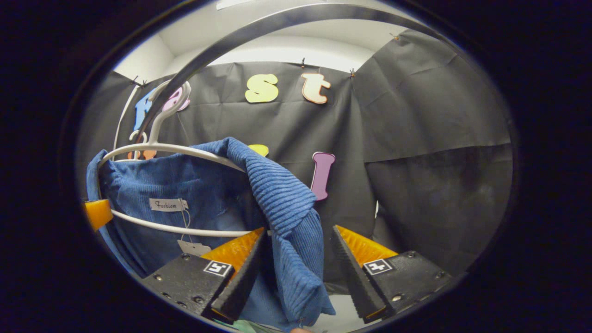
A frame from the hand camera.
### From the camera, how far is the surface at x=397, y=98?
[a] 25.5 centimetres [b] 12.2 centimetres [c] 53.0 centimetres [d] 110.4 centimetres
[c]

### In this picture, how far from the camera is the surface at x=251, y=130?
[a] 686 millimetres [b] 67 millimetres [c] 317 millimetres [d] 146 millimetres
[a]

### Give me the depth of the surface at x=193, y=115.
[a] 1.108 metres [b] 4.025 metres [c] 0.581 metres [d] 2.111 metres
[c]

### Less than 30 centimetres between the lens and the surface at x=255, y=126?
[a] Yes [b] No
[b]

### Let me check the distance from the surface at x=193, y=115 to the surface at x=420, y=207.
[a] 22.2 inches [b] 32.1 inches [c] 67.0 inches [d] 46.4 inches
[d]

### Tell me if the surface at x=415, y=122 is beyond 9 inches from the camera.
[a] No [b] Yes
[b]

